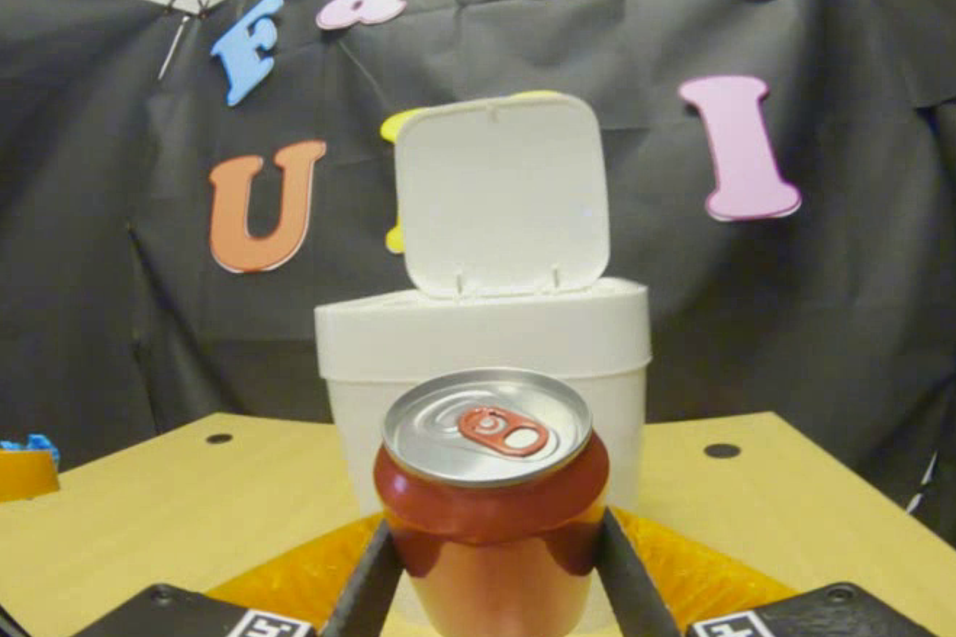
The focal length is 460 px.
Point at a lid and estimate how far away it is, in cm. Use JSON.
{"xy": [502, 186], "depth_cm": 40.9}
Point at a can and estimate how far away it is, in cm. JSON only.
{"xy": [489, 473], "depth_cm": 9.8}
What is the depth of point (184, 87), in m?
0.880
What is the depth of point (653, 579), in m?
0.092
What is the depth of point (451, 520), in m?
0.097
